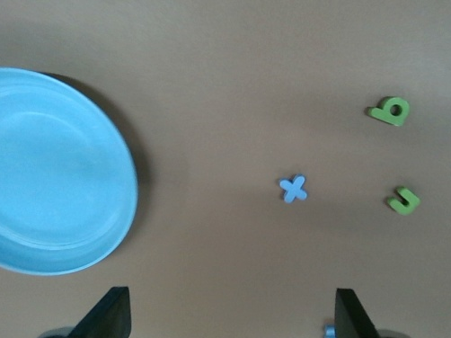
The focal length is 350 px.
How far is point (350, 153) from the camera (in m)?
0.336
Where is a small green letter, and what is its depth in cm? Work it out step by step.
Pixel: (392, 110)
Opposite edges: (384, 122), (392, 97)
Span in pixels = sqrt((392 - 384)**2 + (122 - 97)**2) = 26 px
Real span ~ 2.3 cm
Depth = focal length * real span / span in pixels = 350 * 2.3 / 26 = 31.0 cm
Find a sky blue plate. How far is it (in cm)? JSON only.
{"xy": [50, 183], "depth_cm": 33.7}
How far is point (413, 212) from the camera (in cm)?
35.7
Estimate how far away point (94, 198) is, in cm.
34.2
